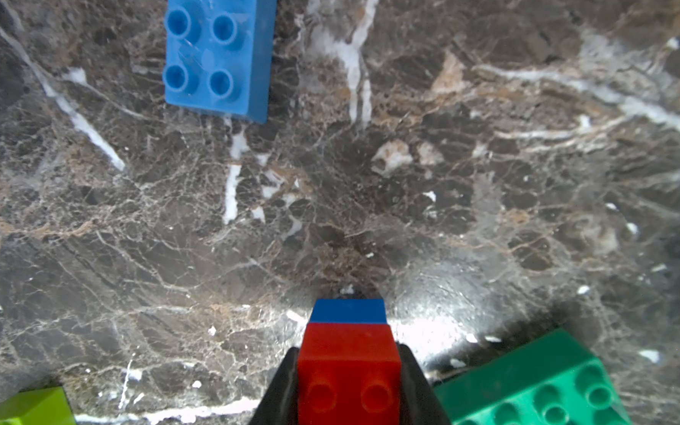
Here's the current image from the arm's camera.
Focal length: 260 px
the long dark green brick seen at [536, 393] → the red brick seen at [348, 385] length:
8 cm
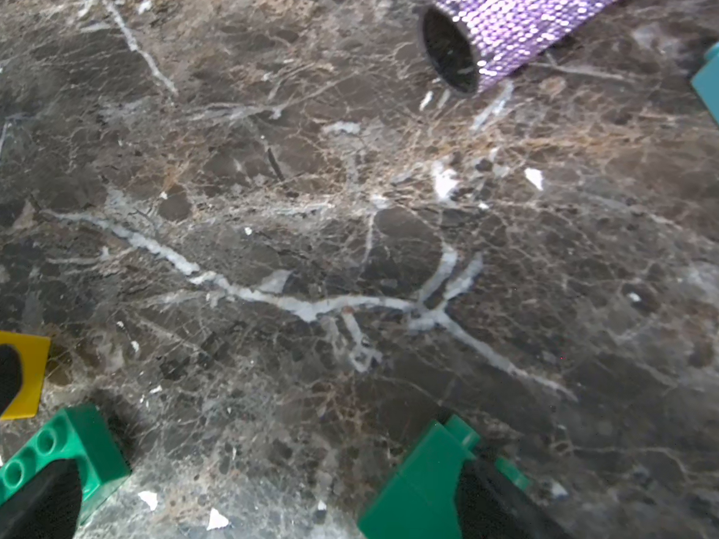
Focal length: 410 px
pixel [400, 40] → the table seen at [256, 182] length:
9 cm
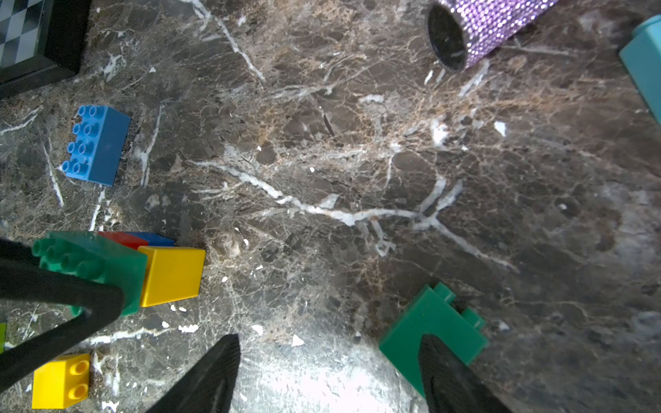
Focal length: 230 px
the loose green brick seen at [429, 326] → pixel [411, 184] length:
7 cm
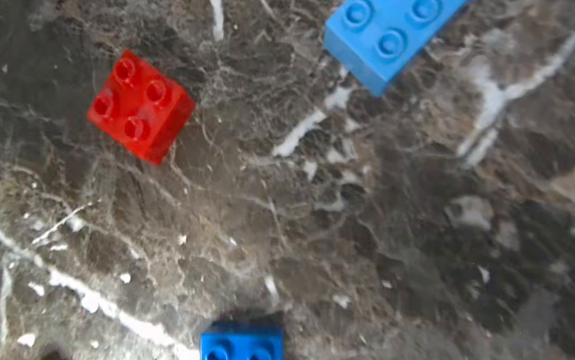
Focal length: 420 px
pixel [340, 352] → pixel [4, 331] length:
16 cm
